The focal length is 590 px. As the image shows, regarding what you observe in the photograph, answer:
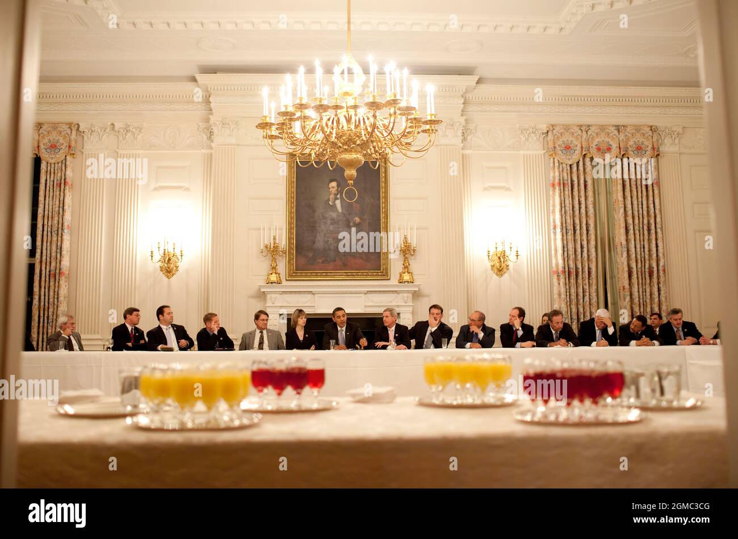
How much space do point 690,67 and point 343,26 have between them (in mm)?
5325

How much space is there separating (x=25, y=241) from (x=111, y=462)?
0.59m

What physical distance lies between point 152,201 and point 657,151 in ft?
25.8

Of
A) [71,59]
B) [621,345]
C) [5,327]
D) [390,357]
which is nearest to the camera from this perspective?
[5,327]

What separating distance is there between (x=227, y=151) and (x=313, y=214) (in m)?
1.57

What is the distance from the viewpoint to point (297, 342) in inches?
272

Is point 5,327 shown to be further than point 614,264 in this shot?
No

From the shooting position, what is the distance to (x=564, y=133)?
9.27m

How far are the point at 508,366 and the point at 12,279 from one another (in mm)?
1296

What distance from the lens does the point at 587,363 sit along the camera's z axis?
146cm

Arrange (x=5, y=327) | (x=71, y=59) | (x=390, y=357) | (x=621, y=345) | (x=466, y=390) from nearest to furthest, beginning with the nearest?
(x=5, y=327) → (x=466, y=390) → (x=390, y=357) → (x=621, y=345) → (x=71, y=59)

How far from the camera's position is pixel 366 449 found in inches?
49.3

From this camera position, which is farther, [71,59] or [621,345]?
[71,59]

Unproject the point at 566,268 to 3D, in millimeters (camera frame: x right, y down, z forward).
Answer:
(3002, -13, 9008)

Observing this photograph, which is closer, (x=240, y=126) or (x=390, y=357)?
(x=390, y=357)

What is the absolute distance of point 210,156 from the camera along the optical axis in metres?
8.98

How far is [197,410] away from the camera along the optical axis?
1436 millimetres

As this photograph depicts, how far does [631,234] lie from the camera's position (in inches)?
360

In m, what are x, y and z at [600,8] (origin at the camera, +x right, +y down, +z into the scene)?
(2.92, -3.28, 7.45)

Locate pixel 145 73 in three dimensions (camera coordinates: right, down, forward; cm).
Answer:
(-334, -293, 885)

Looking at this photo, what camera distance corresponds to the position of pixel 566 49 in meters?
8.43

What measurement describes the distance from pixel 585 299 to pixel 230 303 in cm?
528

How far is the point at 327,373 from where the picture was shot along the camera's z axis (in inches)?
181
